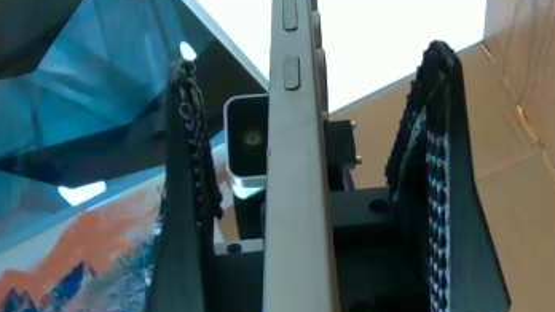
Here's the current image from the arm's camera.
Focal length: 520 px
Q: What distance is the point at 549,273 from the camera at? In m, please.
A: 0.786m.
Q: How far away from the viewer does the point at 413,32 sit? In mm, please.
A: 818mm.
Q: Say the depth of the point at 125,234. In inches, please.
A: 40.2in.
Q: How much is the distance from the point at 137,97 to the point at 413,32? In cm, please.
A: 46.0cm.
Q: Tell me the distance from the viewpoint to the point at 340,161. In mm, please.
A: 217mm.
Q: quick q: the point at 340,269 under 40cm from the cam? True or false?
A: True.
